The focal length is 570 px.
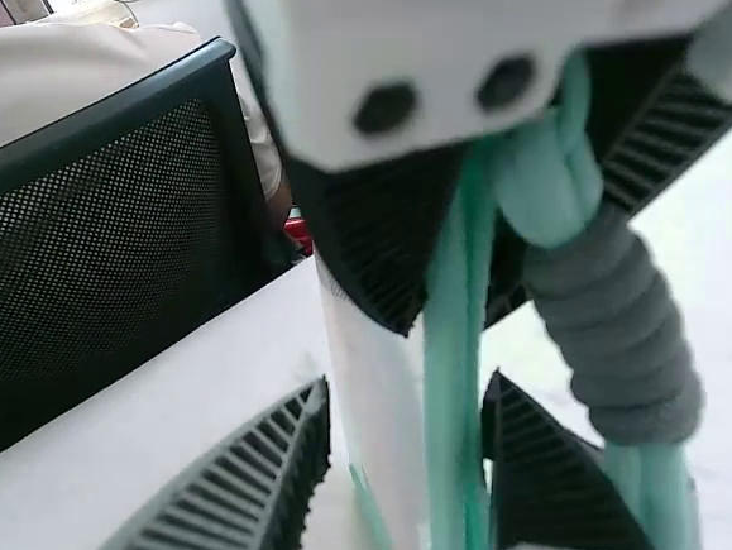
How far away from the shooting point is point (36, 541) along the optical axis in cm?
32.5

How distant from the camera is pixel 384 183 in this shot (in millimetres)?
80

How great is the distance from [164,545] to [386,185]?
59 mm

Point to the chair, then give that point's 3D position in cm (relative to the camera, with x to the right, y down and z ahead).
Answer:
[85,257], at (-21.5, -1.3, 43.7)

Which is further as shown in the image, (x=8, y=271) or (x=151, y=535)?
(x=8, y=271)

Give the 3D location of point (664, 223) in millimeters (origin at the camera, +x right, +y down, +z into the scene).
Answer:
(182, -32, 353)

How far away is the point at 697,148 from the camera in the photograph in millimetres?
90

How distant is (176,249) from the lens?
480 mm

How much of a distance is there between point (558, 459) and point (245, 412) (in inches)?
11.04

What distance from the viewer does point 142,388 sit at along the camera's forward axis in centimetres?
41.4

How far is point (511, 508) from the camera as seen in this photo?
0.08 meters

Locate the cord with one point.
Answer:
[615, 333]

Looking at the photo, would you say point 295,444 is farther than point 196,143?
No

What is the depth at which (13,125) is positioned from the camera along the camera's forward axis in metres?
0.40

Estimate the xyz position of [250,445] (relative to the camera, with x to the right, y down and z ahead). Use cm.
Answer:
(-2.1, 3.0, 10.2)

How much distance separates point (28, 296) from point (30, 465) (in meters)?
0.12

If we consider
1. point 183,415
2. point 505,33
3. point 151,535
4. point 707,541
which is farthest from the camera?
point 183,415

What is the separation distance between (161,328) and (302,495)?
42.8cm

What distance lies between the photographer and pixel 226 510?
86 millimetres
